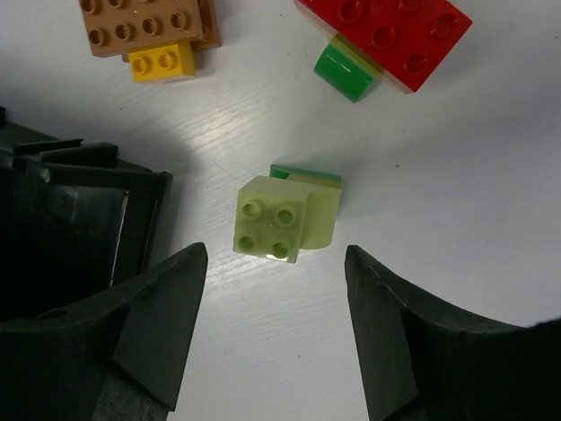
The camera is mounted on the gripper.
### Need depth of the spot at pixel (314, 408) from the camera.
approximately 28.0 centimetres

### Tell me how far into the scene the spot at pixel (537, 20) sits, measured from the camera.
approximately 18.5 centimetres

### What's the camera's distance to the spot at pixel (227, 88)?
approximately 22.3 centimetres

